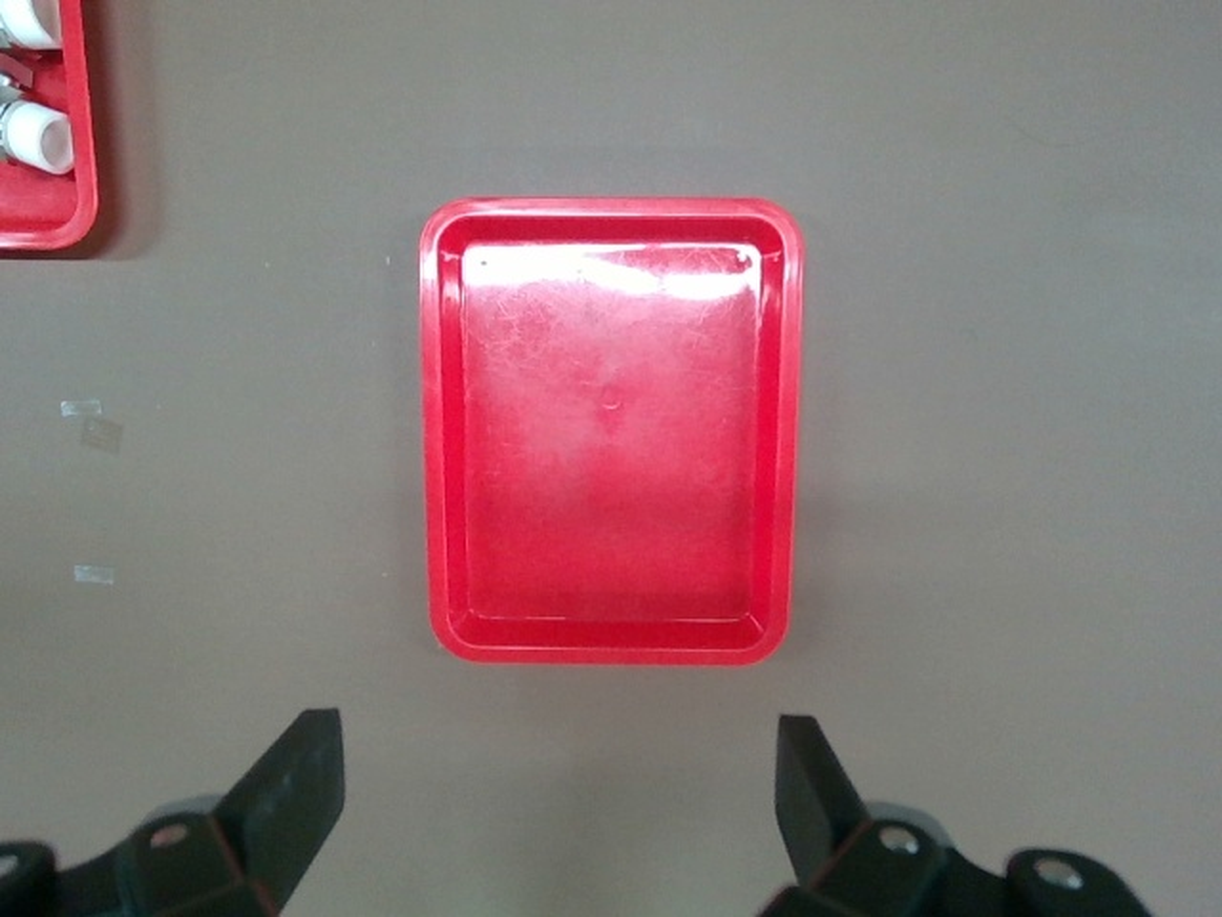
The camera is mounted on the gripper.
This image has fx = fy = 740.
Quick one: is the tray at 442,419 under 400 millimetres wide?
yes
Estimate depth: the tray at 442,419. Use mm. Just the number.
525
